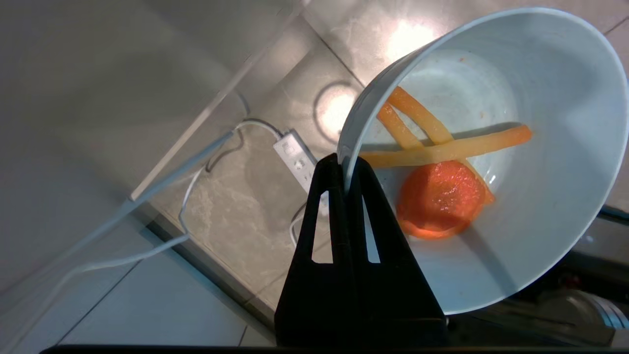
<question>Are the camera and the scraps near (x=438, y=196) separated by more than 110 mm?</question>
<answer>Yes</answer>
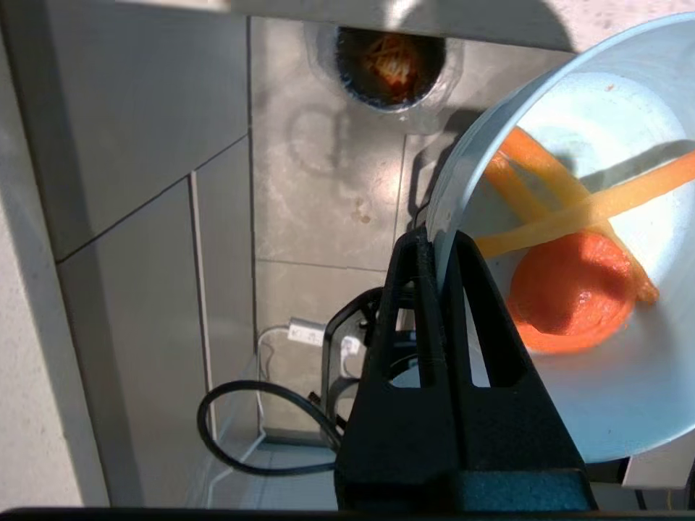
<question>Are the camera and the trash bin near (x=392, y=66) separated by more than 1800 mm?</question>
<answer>No</answer>
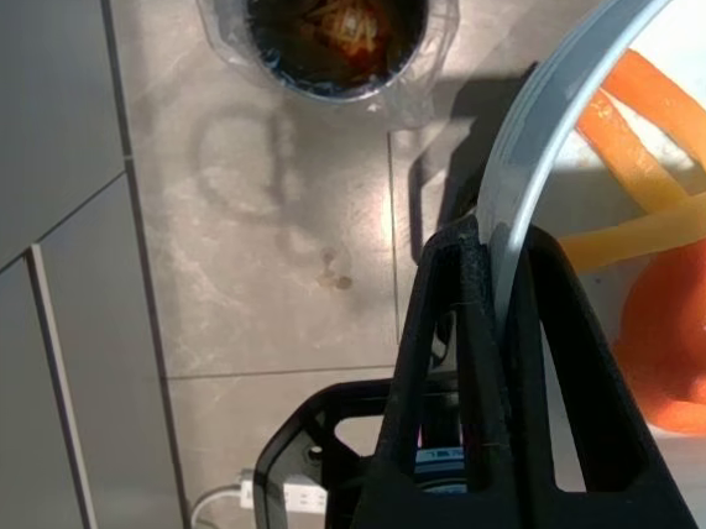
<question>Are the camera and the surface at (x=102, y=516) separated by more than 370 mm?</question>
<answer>Yes</answer>
